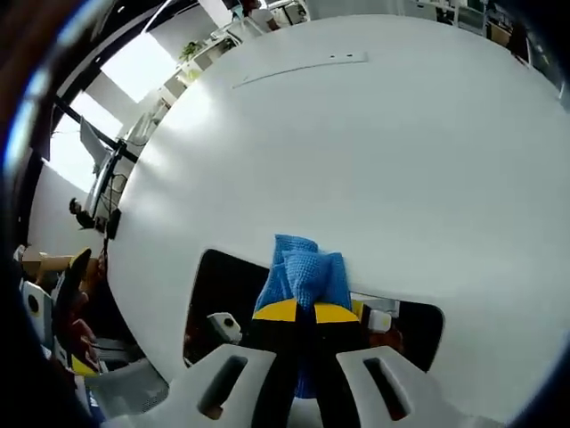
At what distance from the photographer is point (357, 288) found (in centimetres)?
12.4

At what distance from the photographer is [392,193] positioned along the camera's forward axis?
13.8 cm

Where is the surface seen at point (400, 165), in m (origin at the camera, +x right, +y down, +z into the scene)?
(0.094, -0.046, 0.143)

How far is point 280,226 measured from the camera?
164mm

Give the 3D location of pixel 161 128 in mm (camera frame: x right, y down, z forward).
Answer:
(-463, -309, 480)

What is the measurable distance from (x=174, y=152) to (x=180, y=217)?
0.185 m

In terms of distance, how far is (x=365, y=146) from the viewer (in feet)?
0.530

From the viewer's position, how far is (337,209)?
0.151 meters

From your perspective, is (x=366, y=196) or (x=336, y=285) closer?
(x=336, y=285)

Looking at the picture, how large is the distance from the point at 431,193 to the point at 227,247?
19.4 centimetres

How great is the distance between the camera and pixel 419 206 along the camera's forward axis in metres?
0.126

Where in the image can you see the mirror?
[232, 295]

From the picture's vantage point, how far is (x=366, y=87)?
7.49 inches

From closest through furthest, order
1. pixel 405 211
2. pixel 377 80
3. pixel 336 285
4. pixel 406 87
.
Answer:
pixel 336 285 < pixel 405 211 < pixel 406 87 < pixel 377 80

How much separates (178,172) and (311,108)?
24.1 cm

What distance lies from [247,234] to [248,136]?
0.136 m

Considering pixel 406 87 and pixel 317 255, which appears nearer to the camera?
pixel 317 255

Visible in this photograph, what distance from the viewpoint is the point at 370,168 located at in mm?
152
